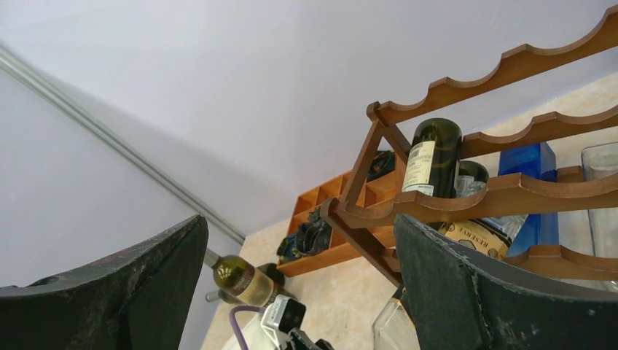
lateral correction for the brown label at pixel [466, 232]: right
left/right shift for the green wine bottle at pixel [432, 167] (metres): right 0.18
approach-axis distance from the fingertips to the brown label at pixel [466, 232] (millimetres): 81
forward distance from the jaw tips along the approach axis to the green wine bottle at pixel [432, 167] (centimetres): 22
